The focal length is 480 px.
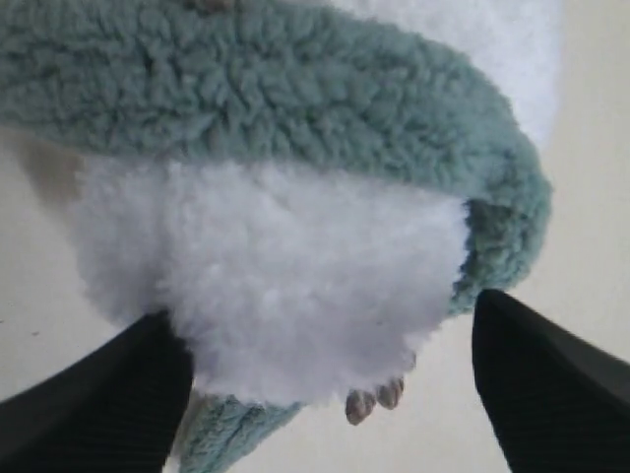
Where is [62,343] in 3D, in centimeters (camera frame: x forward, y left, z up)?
(21.2, 10.9, -5.5)

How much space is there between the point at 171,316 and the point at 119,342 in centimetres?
1.4

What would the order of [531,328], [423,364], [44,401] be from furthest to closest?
[423,364], [531,328], [44,401]

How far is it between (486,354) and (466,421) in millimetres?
314

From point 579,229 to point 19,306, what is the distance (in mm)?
403

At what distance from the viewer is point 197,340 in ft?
0.361

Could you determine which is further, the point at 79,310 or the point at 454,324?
the point at 454,324

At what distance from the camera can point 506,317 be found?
3.96 inches

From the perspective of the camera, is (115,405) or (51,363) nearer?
(115,405)

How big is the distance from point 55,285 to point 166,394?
0.132 m

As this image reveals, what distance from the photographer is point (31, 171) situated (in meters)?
0.193

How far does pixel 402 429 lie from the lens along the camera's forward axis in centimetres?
34.5

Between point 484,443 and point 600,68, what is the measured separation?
1.027ft

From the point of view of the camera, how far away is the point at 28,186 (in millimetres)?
193

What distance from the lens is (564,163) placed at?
380mm

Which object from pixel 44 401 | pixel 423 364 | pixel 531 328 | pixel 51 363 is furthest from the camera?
pixel 423 364

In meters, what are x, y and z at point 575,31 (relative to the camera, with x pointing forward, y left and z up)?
(0.352, -0.187, 0.133)

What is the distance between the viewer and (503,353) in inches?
3.95

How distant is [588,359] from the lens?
84 millimetres

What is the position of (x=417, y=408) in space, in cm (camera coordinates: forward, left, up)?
(35.0, -7.4, -13.7)

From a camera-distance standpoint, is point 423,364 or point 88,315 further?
point 423,364

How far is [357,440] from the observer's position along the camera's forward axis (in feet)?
1.062

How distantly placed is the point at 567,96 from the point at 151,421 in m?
0.370
